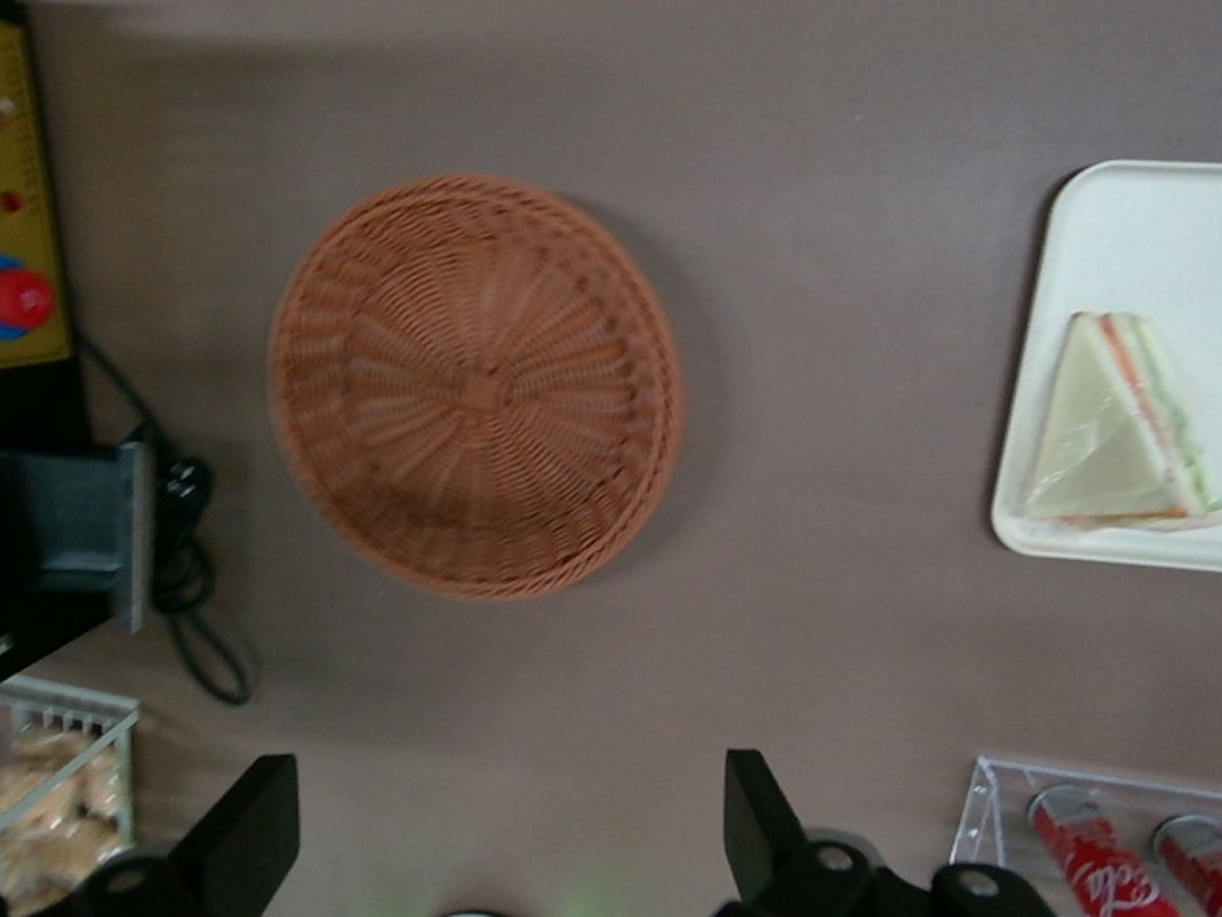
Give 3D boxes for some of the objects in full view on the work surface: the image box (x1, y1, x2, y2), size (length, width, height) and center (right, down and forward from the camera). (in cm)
1. round wicker basket: [269, 174, 682, 598], [28.3, 28.2, 5.4], [-9.3, -4.6, 53.4] cm

